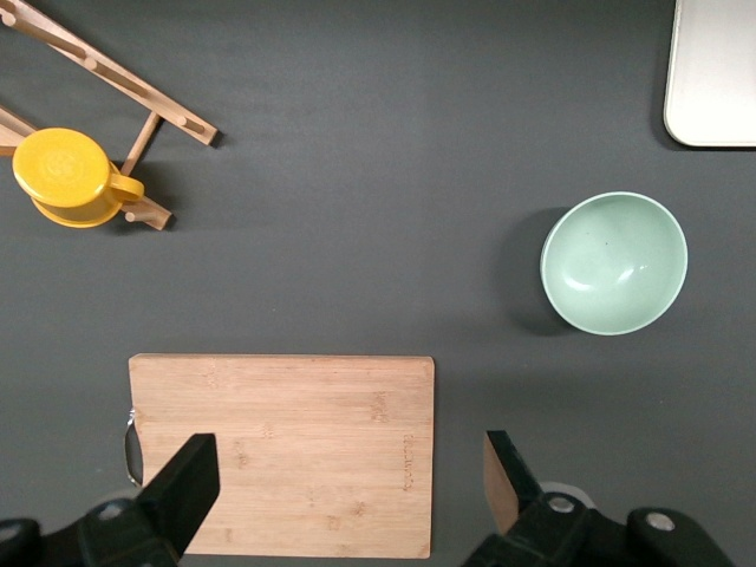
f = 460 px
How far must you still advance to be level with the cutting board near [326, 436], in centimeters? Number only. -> 32.6
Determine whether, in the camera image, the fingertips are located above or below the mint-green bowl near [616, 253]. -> below
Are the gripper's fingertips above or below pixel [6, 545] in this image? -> above
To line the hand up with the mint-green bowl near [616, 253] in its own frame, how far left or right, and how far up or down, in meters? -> 0.248 to the right, 0.071 up
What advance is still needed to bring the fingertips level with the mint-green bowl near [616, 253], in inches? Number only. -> 12.1
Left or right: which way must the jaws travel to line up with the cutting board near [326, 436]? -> left
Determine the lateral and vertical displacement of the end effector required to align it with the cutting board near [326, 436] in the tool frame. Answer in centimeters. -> 5.0 to the left, 12.9 down
